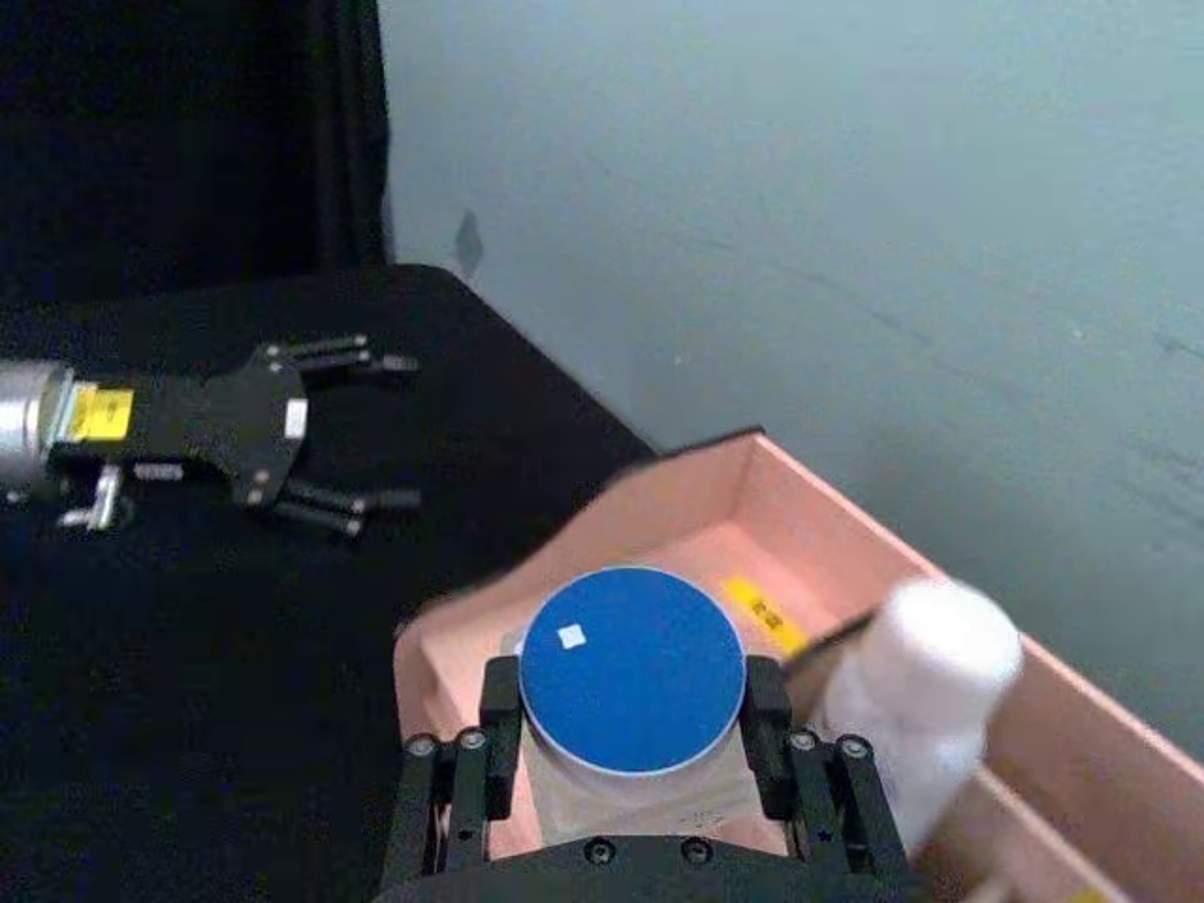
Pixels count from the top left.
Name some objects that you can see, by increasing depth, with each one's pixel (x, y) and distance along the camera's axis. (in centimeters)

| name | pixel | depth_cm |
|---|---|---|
| white plastic bottle | [924, 681] | 18.6 |
| pink storage box | [1075, 800] | 26.0 |

